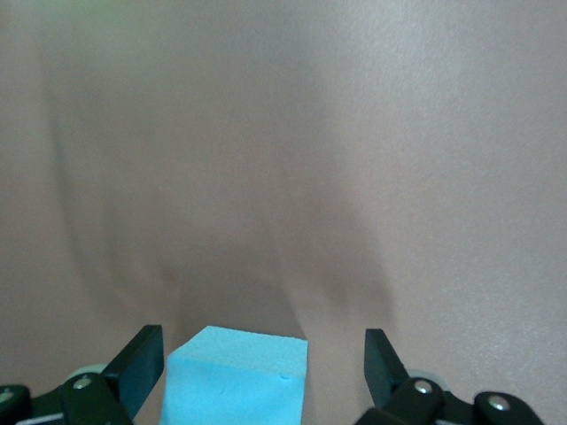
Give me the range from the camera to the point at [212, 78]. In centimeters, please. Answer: Around 22.0 centimeters.
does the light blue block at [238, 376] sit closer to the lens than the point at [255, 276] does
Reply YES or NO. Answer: YES
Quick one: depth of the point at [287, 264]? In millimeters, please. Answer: 198 millimeters, roughly.
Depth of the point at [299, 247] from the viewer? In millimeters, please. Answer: Around 197 millimeters.
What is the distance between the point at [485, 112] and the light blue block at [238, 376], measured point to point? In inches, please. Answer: Around 7.0 inches, point to point.
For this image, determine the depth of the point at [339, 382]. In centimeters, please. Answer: Maybe 18.4 centimeters.
